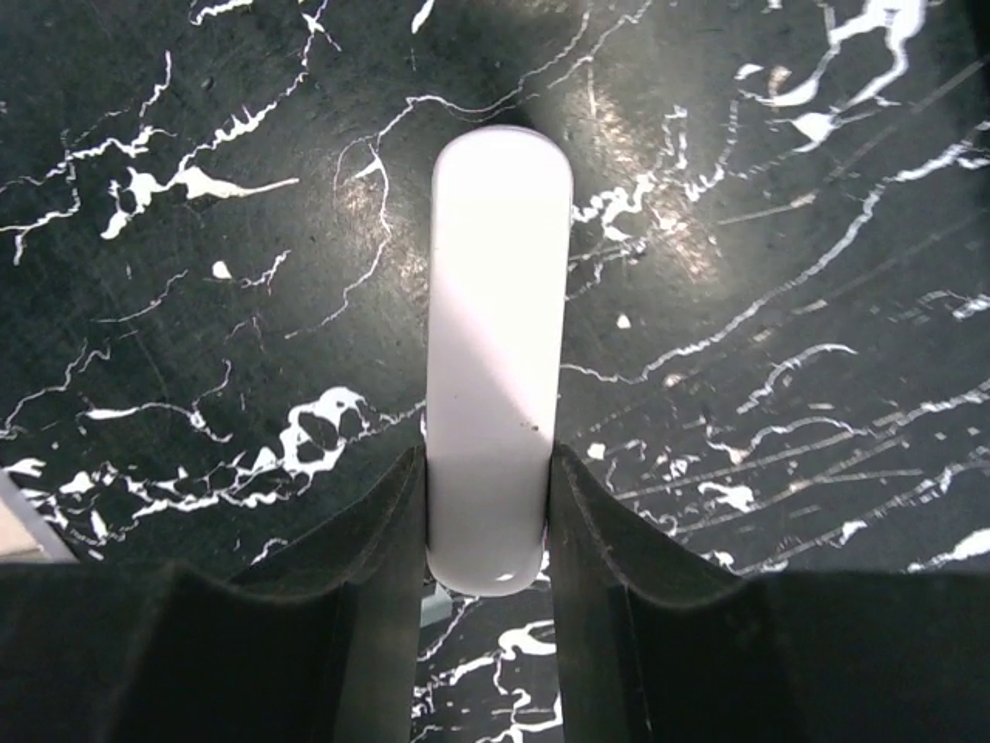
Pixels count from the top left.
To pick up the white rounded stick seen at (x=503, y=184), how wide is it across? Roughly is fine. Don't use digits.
Three centimetres.
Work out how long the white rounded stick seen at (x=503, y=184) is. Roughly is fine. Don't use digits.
Ten centimetres.
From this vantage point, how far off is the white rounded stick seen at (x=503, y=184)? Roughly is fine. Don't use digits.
Eleven centimetres.
